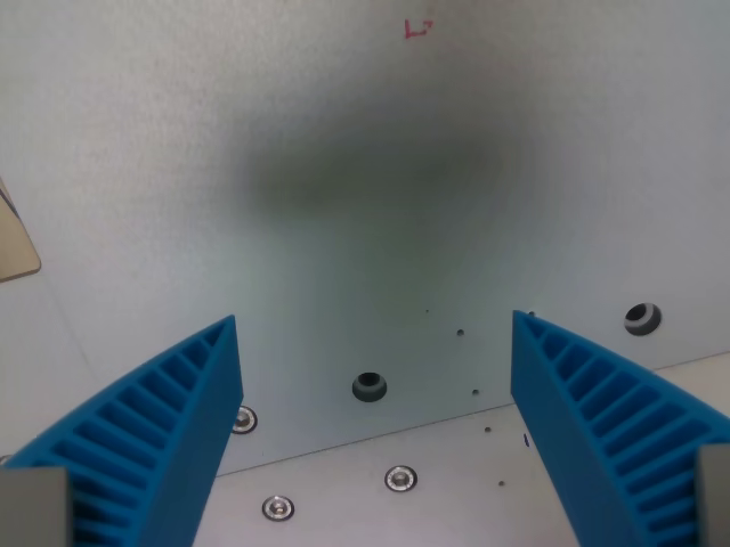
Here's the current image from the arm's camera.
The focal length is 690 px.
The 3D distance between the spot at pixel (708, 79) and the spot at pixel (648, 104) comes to 0.03 metres.
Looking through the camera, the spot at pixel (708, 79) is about 0.30 metres away.
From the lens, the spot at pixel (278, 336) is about 0.35 metres away.
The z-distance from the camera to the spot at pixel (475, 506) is 0.39 metres.
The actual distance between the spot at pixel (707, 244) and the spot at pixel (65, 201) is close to 0.30 metres.
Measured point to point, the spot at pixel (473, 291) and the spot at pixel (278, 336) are 0.10 metres apart.
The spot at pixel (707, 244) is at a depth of 0.33 metres.
